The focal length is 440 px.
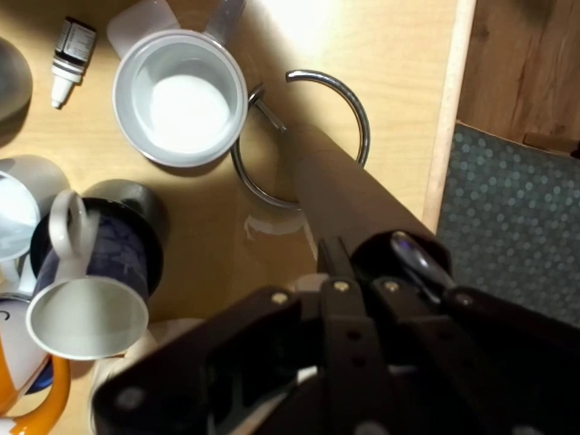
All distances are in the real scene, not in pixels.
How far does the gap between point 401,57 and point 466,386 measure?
1.292ft

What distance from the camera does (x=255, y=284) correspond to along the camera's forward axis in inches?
18.76

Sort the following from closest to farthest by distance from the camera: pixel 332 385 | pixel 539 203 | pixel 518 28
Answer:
pixel 332 385
pixel 539 203
pixel 518 28

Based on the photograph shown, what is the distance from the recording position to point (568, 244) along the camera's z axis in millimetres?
876

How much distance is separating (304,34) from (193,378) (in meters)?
0.38

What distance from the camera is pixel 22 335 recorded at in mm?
337

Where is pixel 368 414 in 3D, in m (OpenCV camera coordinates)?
(0.013, 0.032, 0.074)

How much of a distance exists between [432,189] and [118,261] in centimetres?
32.3

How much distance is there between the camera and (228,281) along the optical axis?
471 millimetres

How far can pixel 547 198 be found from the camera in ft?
2.76

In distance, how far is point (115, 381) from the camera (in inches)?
3.45

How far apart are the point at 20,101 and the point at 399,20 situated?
342 millimetres

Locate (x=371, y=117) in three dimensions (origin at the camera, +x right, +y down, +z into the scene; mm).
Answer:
(78, -98, 440)

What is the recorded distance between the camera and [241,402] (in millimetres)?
110

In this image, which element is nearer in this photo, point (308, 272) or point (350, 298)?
point (350, 298)

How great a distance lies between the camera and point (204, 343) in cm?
10.0

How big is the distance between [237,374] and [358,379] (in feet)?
0.11

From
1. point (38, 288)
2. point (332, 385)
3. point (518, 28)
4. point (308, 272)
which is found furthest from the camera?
point (518, 28)

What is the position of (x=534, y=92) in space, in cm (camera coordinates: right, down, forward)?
(69.1, -35.4, 131.2)

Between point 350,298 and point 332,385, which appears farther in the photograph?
point 350,298

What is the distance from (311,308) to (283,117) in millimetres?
324

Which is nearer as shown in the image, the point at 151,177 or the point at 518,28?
the point at 151,177

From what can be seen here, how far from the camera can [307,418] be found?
8.3cm
